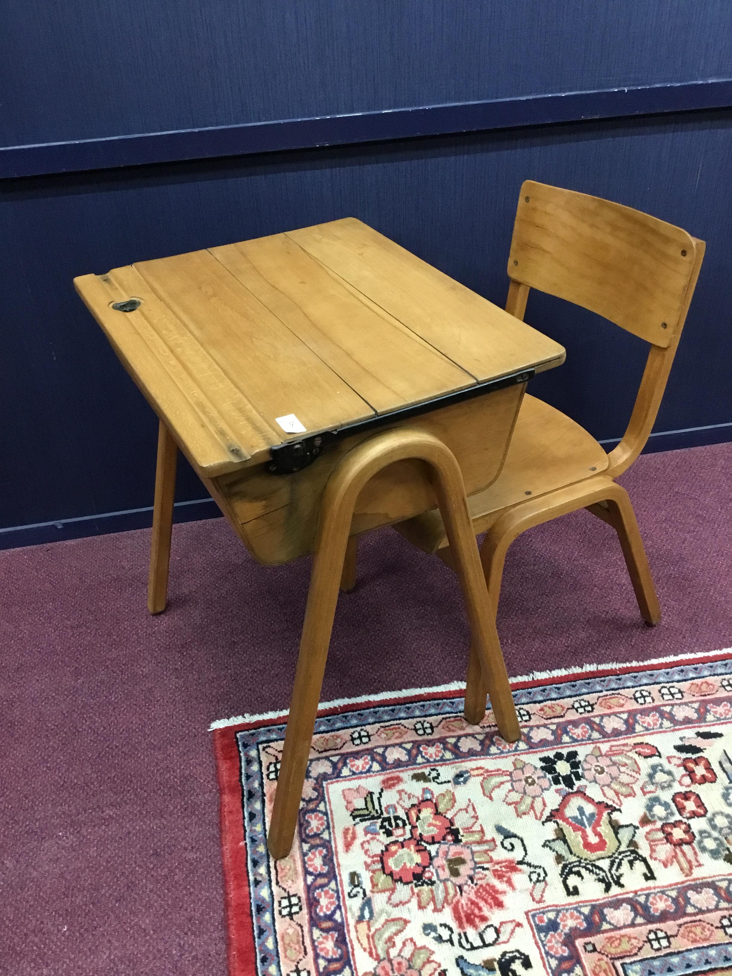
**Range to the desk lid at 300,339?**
Depth: 153.7 centimeters.

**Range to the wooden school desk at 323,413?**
Depth: 138.7 centimeters.

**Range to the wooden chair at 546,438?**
Depth: 185.0 centimeters.

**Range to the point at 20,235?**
Depth: 198.2 centimeters.

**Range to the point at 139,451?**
Depth: 228.3 centimeters.

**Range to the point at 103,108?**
Depth: 187.4 centimeters.

